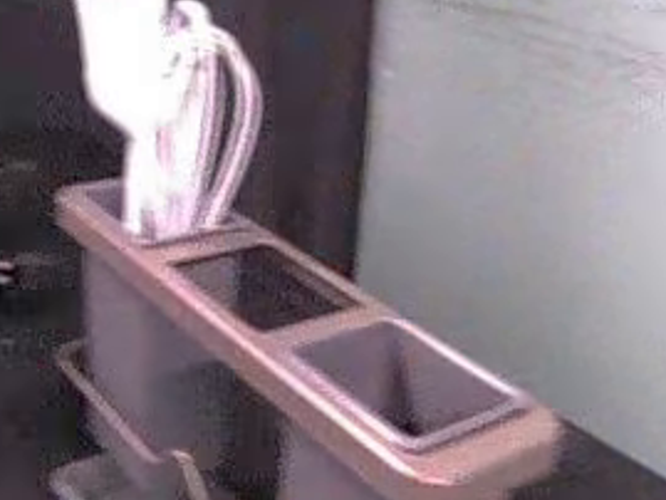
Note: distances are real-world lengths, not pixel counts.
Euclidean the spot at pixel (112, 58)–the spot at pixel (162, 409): 146 millimetres
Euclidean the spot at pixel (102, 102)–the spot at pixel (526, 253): 647 millimetres
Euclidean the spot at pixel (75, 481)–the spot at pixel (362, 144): 677 millimetres
